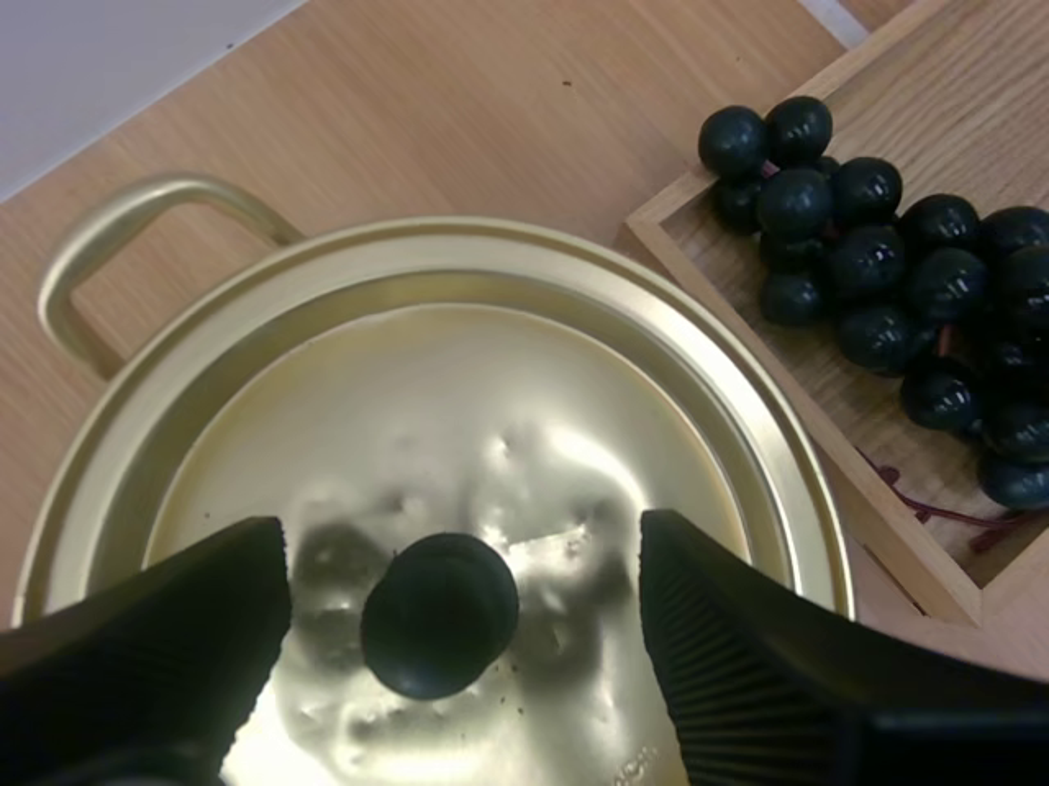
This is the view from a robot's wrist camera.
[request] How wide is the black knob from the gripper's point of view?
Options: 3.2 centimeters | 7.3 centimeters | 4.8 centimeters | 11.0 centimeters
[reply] 3.2 centimeters
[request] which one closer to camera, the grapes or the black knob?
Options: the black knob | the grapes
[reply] the black knob
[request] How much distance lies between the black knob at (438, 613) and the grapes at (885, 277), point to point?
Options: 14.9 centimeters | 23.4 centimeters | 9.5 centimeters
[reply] 14.9 centimeters
